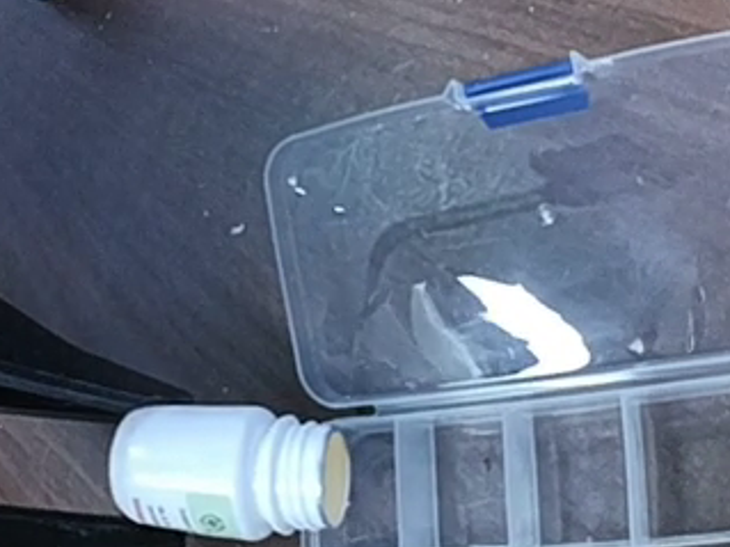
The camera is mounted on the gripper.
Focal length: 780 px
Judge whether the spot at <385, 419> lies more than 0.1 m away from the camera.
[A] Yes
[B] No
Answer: [A] Yes
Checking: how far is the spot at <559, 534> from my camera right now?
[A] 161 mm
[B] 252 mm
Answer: [A] 161 mm
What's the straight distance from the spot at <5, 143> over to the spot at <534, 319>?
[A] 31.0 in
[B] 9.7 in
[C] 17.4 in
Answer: [B] 9.7 in
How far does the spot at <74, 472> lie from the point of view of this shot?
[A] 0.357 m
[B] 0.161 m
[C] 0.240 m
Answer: [C] 0.240 m
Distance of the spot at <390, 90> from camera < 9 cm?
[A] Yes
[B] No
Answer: [B] No
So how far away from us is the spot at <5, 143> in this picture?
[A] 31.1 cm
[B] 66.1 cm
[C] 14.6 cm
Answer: [A] 31.1 cm
